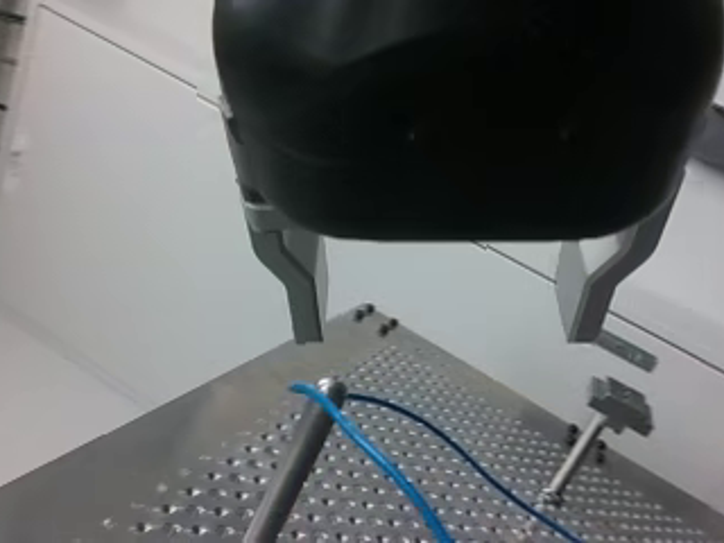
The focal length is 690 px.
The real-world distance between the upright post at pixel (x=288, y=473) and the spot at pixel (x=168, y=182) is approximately 1.22 m.
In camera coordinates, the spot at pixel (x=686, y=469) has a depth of 1.07 m.
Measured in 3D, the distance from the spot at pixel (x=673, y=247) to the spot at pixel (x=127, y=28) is 1.19 m.
